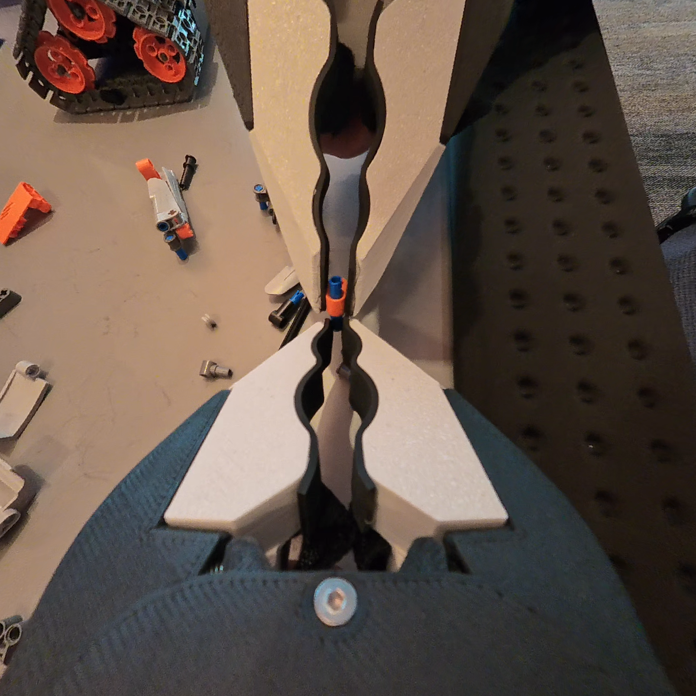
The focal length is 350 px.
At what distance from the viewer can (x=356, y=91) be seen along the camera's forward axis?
0.445ft

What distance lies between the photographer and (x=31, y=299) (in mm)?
214

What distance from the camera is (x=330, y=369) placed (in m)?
0.183

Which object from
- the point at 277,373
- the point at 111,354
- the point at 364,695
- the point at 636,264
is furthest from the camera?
the point at 111,354

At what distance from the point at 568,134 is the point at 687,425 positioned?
0.165m

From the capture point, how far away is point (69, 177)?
0.833 ft

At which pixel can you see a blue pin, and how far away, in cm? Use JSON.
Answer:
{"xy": [335, 284], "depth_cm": 12.8}

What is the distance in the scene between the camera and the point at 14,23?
342 mm

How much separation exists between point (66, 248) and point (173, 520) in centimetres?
24.7

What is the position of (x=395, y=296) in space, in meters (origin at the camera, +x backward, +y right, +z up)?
(-0.197, 0.026, 0.027)

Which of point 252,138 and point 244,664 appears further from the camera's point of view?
point 252,138

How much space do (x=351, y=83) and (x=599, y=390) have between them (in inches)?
6.17

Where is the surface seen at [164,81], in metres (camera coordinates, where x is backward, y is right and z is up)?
(-0.274, -0.142, 0.205)

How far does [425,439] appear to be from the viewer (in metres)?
0.079

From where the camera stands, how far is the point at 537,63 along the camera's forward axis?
0.757 ft

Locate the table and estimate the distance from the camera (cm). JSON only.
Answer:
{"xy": [102, 303], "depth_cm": 20.9}

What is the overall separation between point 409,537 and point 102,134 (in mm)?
349

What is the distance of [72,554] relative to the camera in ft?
0.184

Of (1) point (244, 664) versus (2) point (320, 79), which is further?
(2) point (320, 79)
